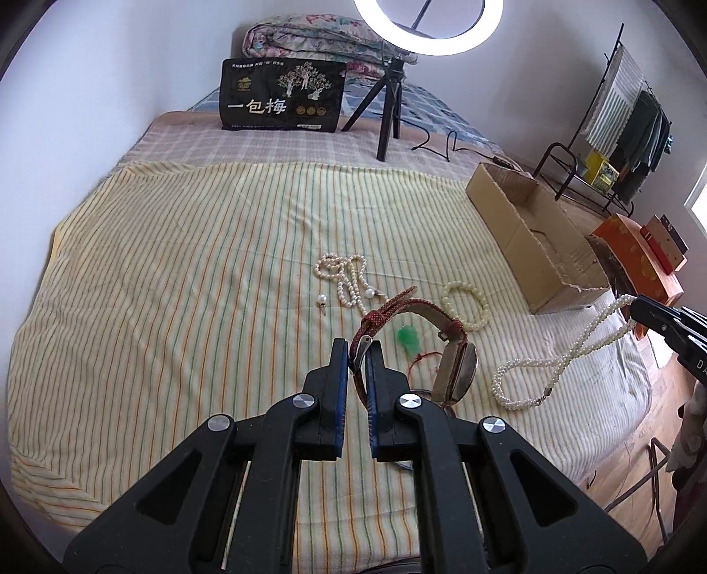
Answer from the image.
Could you figure out which of the wristwatch @ (458, 367) and the spot at (151, 322) is farther away?
The spot at (151, 322)

From this vantage point, how far off is the spot at (380, 212)? Use cm.
33.7 cm

How far away does the spot at (480, 87) sit from the point where this was shot? Use cm.
136.4 cm

What's the z-distance of the spot at (317, 200) from the camera? Use cm.
32.8 cm

Could you estimate how far the spot at (365, 488) is from the camera? Use cm.
15.0 cm

